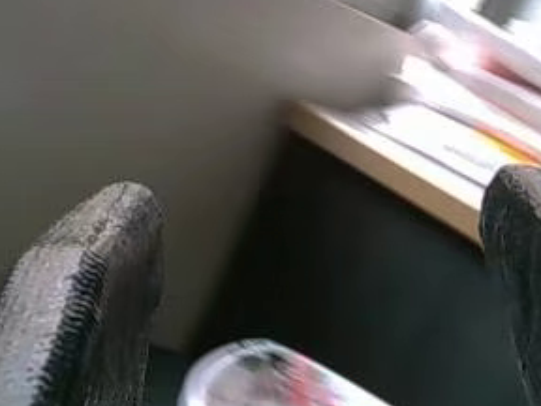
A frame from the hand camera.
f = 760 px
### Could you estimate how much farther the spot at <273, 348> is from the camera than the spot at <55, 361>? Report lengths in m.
0.381

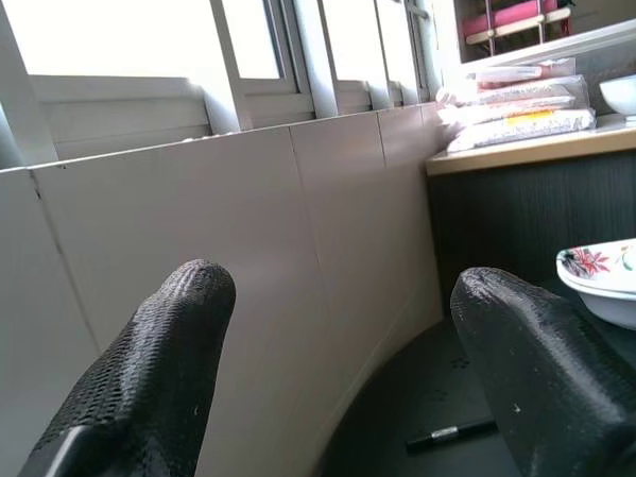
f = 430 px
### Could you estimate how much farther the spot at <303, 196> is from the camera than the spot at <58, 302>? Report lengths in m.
0.176

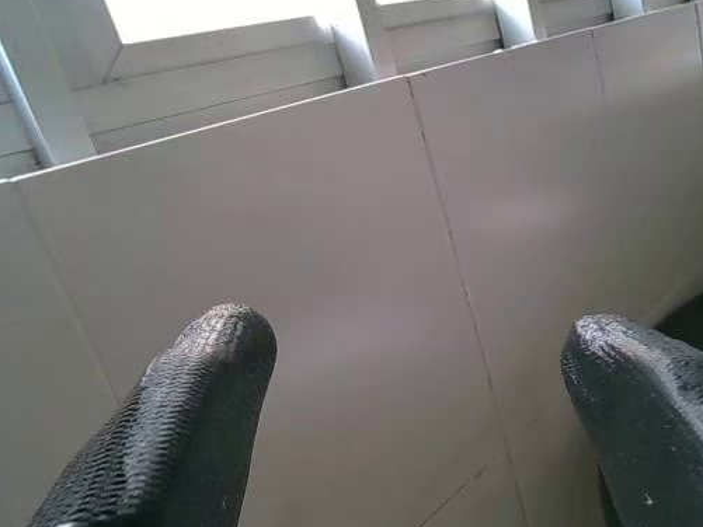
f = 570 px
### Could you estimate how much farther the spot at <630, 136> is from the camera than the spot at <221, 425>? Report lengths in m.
0.385

